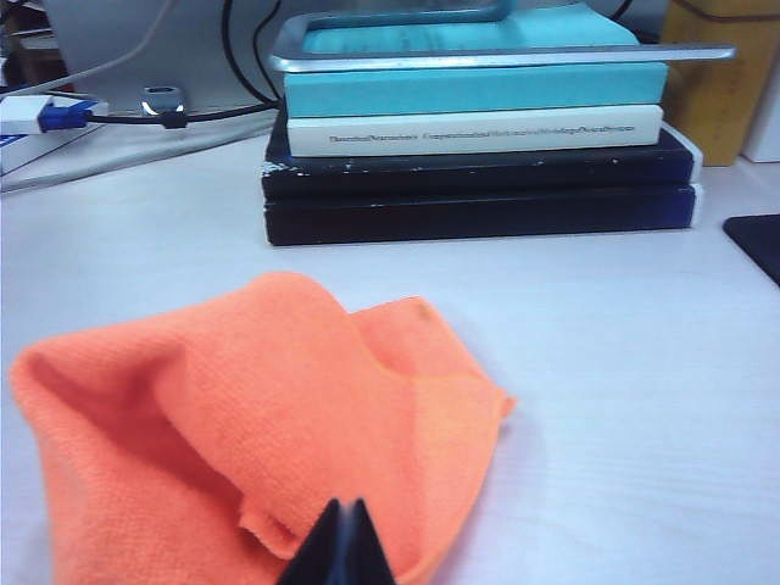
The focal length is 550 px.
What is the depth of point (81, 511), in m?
0.17
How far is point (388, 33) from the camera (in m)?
0.45
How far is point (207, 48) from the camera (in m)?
0.55
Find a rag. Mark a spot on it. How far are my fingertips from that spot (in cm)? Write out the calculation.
Where the fingertips would meet: pixel (345, 506), depth ≈ 9.6 cm
Rag: pixel (256, 427), depth ≈ 18.3 cm
Forward = object depth − fingertip depth = 18.3 − 9.6 = 8.7 cm
Right of the fingertips ≈ -3.7 cm
Down from the fingertips ≈ 0.8 cm
Total distance = √(forward² + right² + down²) = √(8.7² + (-3.7)² + 0.8²) = 9.5 cm
